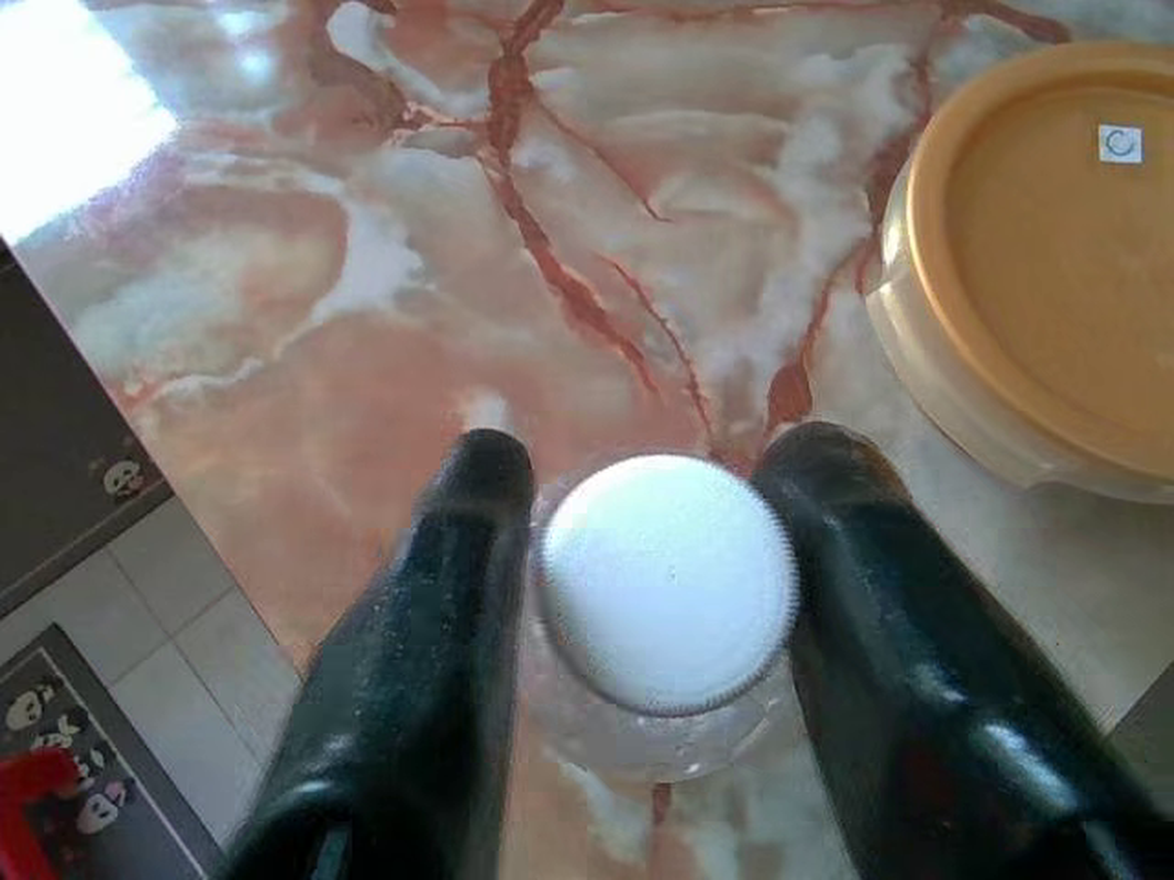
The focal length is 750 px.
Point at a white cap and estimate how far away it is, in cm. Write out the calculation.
Pixel: (666, 560)
Endpoints: (574, 489), (758, 673)
Span in the image = √((758 − 574)² + (673 − 489)²) = 260 px
Actual span ≈ 2.8 cm
Depth = focal length × actual span ÷ span in the image = 750 × 2.8 ÷ 260 = 8.1 cm
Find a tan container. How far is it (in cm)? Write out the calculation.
Pixel: (1020, 310)
Endpoints: (1020, 59), (1020, 484)
Span in the image = 484 − 59 = 425 px
Actual span ≈ 11.3 cm
Depth = focal length × actual span ÷ span in the image = 750 × 11.3 ÷ 425 = 19.9 cm
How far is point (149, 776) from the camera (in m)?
0.866
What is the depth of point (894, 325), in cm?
19.1
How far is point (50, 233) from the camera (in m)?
0.247
